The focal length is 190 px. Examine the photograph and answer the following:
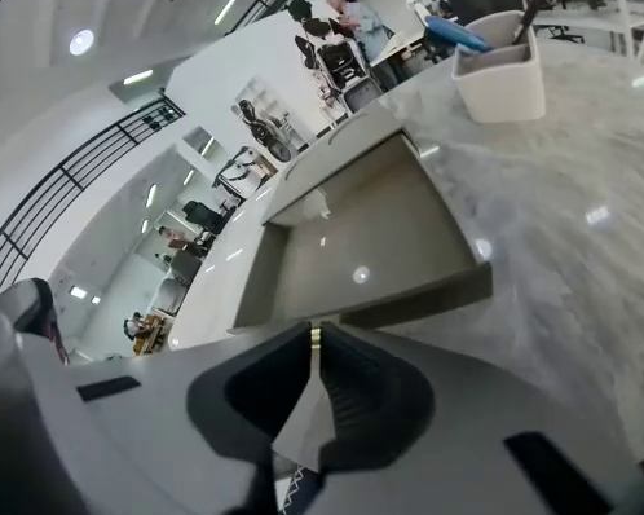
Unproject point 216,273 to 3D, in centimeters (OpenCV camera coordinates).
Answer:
(-31.1, 5.4, 54.4)

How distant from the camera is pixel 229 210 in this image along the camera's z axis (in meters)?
3.330

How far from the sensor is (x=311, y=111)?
3.192m

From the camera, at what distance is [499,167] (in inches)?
5.31

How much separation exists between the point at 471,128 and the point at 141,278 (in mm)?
8955

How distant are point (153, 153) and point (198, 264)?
2.639m

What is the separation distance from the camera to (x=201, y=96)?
2947 mm

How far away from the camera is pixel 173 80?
2636 millimetres

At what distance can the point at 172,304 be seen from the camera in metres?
2.202

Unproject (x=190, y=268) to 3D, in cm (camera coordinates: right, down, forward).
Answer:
(-184.8, 19.9, 248.2)

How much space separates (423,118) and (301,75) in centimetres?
389.5

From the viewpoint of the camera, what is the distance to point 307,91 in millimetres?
2861

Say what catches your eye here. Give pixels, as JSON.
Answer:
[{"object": "drawer", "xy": [357, 240]}, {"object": "pen holder", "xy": [498, 62]}]

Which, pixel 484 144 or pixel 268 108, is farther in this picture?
pixel 268 108

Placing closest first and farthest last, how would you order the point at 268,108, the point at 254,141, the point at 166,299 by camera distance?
the point at 166,299
the point at 268,108
the point at 254,141

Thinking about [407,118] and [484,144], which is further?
[407,118]

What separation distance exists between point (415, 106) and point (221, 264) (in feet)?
2.064

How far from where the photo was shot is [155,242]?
20.958 feet
